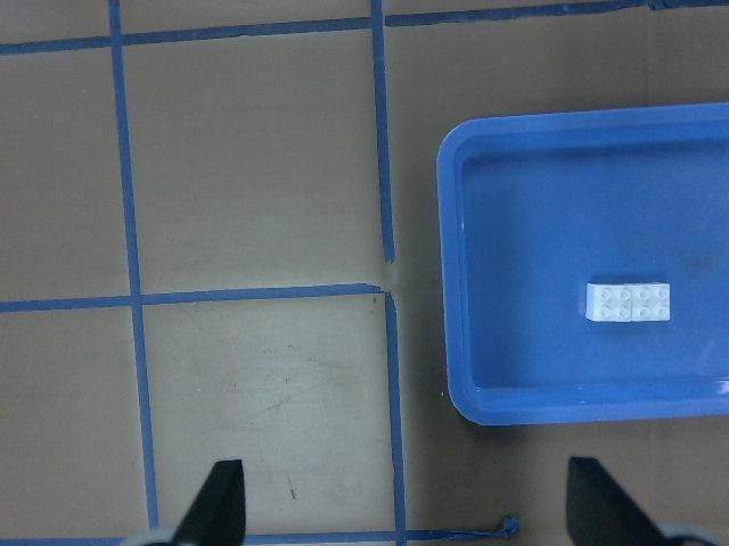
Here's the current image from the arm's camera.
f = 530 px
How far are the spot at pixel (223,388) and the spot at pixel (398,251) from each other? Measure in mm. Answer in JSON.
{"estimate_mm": 212}

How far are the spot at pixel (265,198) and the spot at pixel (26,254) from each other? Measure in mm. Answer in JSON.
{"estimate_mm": 239}

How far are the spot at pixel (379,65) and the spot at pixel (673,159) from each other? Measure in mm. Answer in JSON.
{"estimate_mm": 277}

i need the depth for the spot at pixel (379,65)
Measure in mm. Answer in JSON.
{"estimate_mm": 479}

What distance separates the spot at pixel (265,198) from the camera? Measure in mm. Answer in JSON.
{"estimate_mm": 493}

